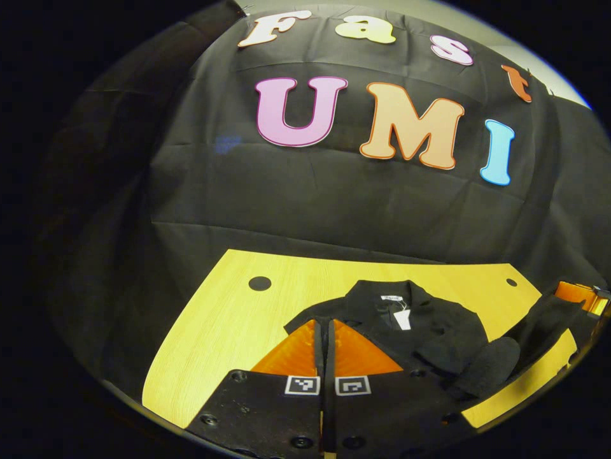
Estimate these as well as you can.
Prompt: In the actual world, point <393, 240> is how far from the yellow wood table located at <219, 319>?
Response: 59.1 centimeters

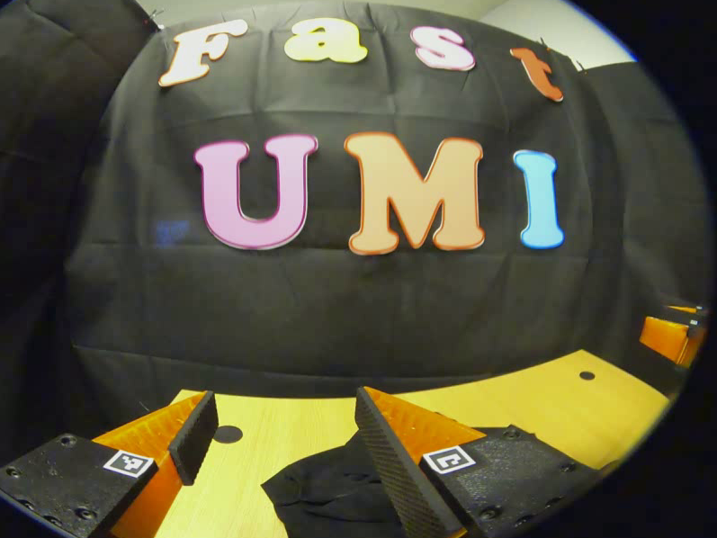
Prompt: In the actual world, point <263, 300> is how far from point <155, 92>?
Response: 75.8 centimeters

